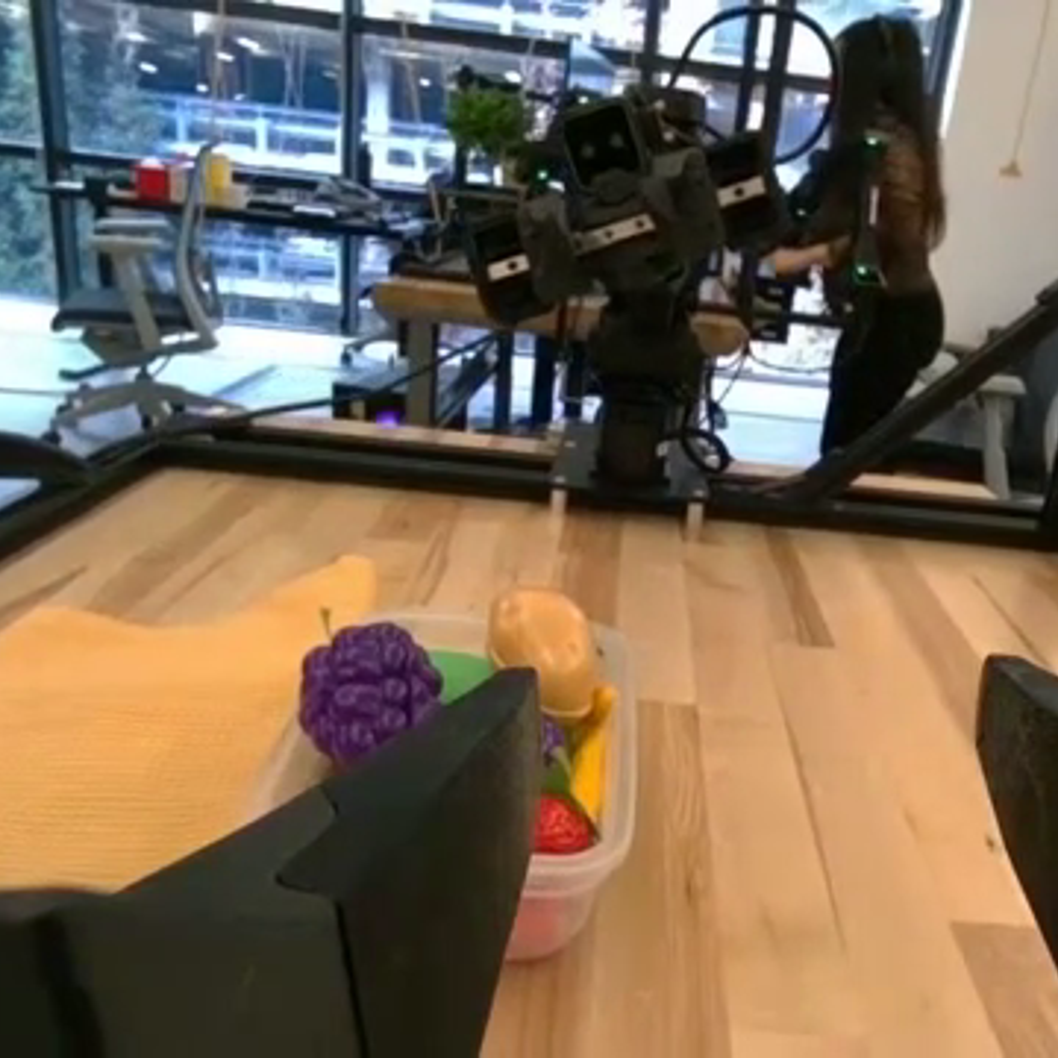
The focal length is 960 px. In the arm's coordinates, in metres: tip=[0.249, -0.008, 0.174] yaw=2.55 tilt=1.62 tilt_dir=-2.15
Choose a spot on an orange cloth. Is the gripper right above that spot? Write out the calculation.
Orange cloth: at (48, 765)
Going straight down, the gripper lands: below the picture
Gap right in the picture: about -0.216 m
Gap up in the picture: about 0.199 m
Picture right, in the arm's axes = (cos(yaw), sin(yaw)) = (cos(2.55), sin(2.55)) = (-0.830, 0.558)
Picture up, in the arm's axes = (-sin(yaw), cos(yaw)) = (-0.558, -0.830)
Move = gap right * picture right + gap up * picture up = -0.216 * (-0.830, 0.558) + 0.199 * (-0.558, -0.830) = (0.068, -0.286) m
New position = tip + move = (0.249, -0.008) + (0.068, -0.286) = (0.317, -0.294) m
Distance to move = sqrt(0.068^2 + (-0.286)^2) = 0.294 m
Lined up (within 0.02 m)? 0.294 >= 0.02, so no
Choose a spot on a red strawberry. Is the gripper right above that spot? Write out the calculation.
Red strawberry: at (562, 827)
Going straight down, the gripper lands: below the picture
Gap right in the picture: about -0.028 m
Gap up in the picture: about 0.162 m
Picture right, in the arm's axes = (cos(yaw), sin(yaw)) = (cos(2.55), sin(2.55)) = (-0.830, 0.558)
Picture up, in the arm's axes = (-sin(yaw), cos(yaw)) = (-0.558, -0.830)
Move = gap right * picture right + gap up * picture up = -0.028 * (-0.830, 0.558) + 0.162 * (-0.558, -0.830) = (-0.067, -0.150) m
New position = tip + move = (0.249, -0.008) + (-0.067, -0.150) = (0.182, -0.158) m
Distance to move = sqrt((-0.067)^2 + (-0.150)^2) = 0.164 m
Lined up (within 0.02 m)? 0.164 >= 0.02, so no
